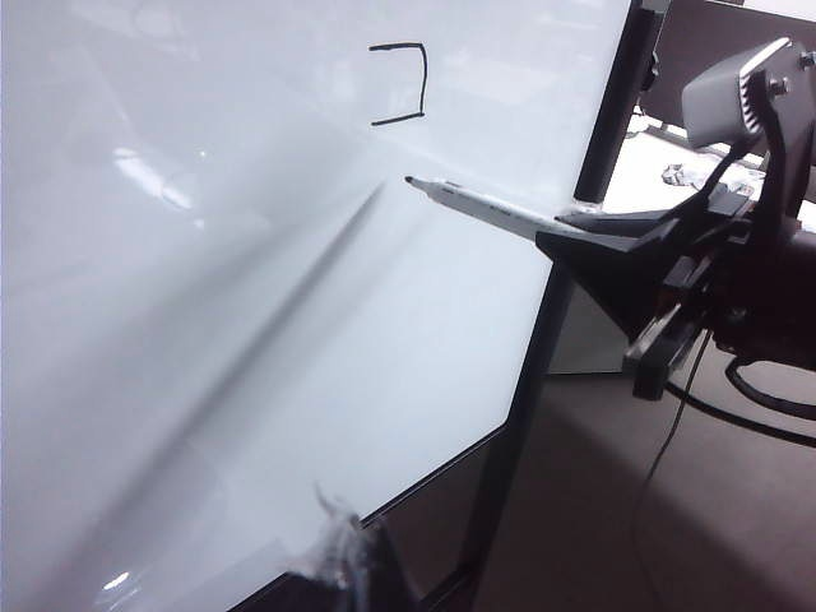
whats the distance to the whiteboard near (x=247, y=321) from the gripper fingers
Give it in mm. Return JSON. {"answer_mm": 288}
